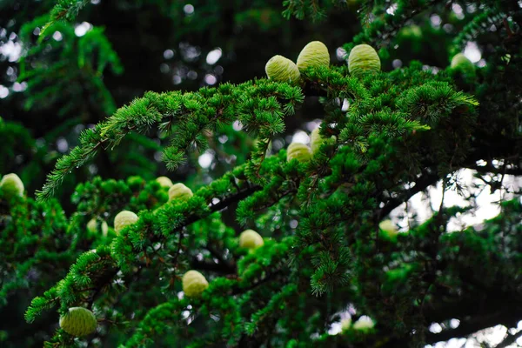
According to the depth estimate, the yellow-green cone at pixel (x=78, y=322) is 146 cm from the camera.
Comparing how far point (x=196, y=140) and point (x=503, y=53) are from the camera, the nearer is point (x=196, y=140).
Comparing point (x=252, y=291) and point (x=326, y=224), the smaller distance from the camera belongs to point (x=326, y=224).
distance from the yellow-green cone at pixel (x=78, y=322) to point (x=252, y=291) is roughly 49 cm
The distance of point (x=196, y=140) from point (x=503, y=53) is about 63 cm.
